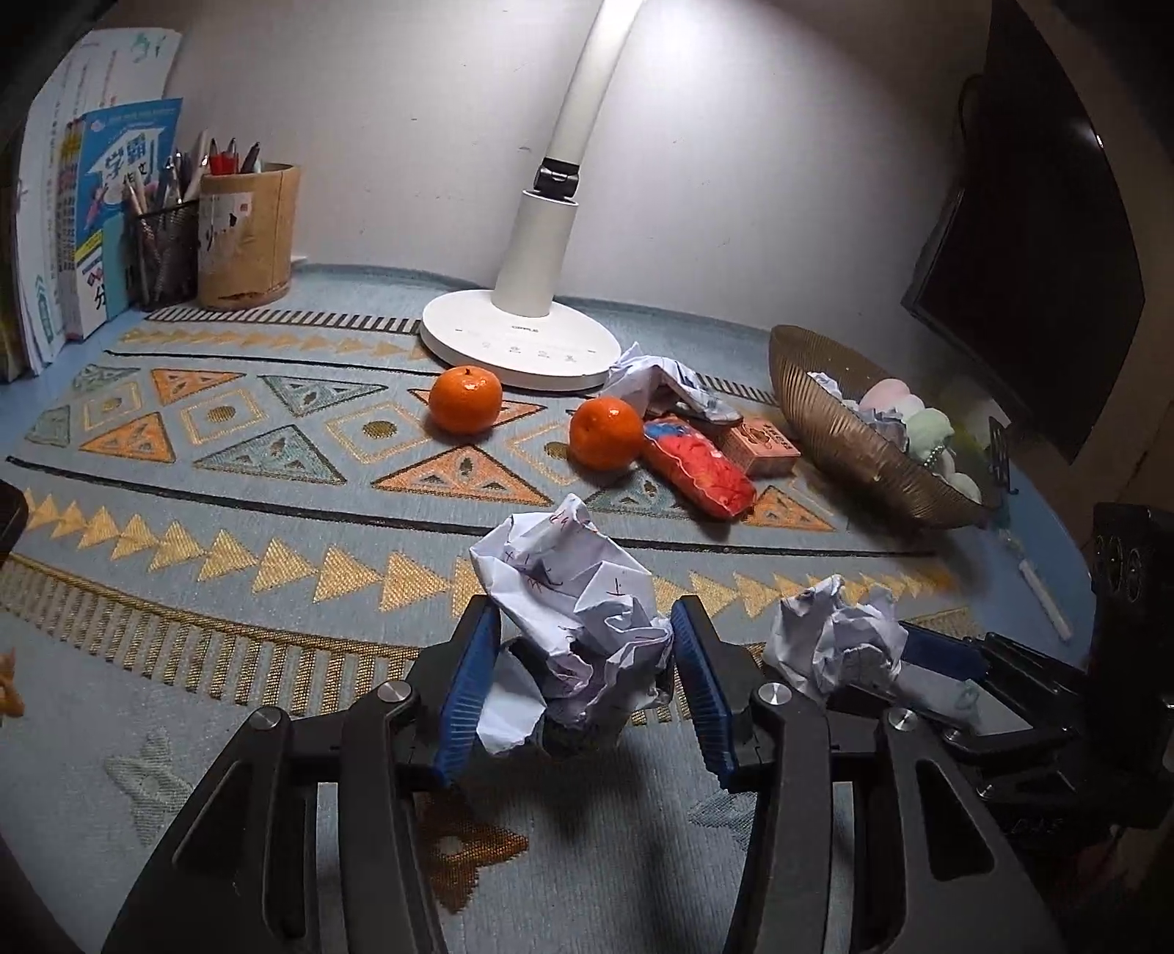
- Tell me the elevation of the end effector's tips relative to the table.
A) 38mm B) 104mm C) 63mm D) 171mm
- A)
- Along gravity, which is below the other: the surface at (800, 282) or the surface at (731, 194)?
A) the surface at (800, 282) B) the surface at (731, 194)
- A)
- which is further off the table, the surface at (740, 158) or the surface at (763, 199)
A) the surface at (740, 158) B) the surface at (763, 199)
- A)
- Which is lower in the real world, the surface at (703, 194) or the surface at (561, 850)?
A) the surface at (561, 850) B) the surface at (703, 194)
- A)
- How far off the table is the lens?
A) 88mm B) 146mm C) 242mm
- B)
